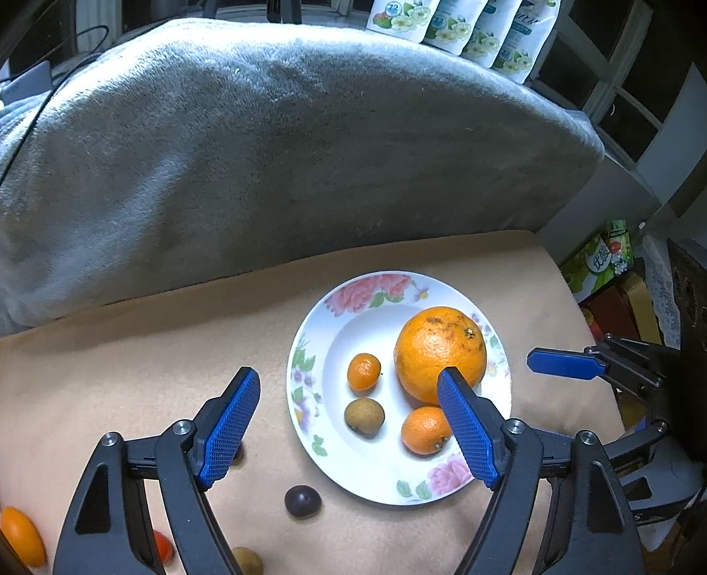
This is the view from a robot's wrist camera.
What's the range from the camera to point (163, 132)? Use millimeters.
Approx. 96 mm
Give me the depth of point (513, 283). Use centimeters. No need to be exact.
Approx. 29 cm
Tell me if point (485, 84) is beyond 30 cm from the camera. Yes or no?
No
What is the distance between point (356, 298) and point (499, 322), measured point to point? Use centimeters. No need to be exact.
Approx. 16 cm
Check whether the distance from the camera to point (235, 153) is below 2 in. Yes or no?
No
